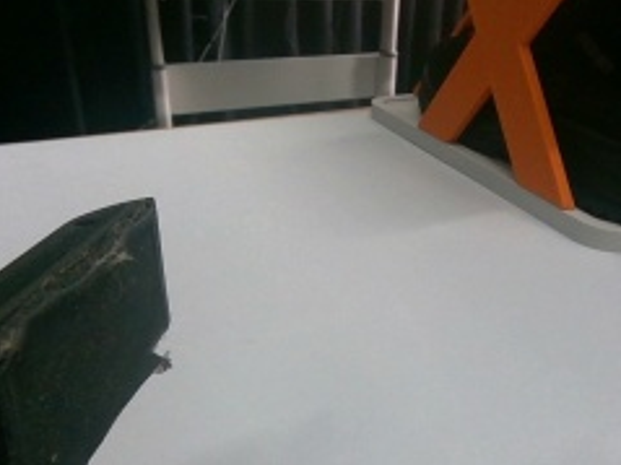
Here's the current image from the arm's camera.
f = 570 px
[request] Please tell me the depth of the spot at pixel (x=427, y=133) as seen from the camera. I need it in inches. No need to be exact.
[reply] About 15 inches from the camera.
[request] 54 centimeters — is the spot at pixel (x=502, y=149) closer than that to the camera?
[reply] yes
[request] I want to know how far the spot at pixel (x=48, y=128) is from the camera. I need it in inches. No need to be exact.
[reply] It's 64 inches away.
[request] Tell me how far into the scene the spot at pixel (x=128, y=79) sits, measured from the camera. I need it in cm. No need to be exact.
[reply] The camera is 181 centimeters from the spot at pixel (x=128, y=79).
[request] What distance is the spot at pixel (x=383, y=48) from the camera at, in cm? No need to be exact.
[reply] It's roughly 189 centimeters from the lens.
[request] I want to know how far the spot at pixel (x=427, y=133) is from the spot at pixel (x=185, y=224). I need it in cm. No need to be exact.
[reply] About 18 centimeters.
